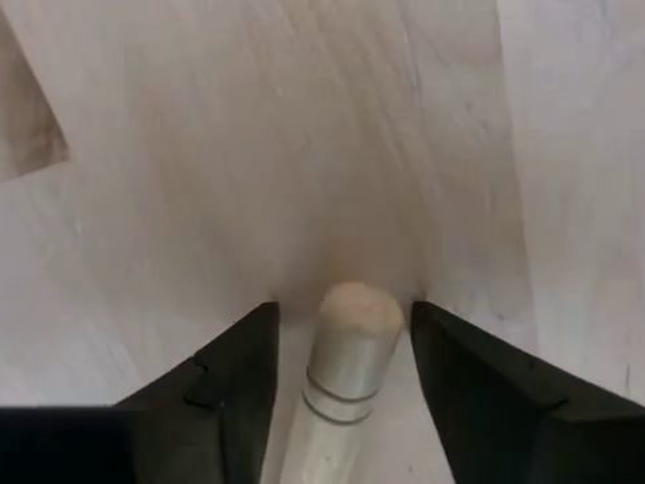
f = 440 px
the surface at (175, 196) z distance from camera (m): 0.104
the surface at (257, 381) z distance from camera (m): 0.078
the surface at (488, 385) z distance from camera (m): 0.070
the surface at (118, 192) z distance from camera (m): 0.104
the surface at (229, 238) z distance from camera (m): 0.108
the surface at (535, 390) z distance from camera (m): 0.063
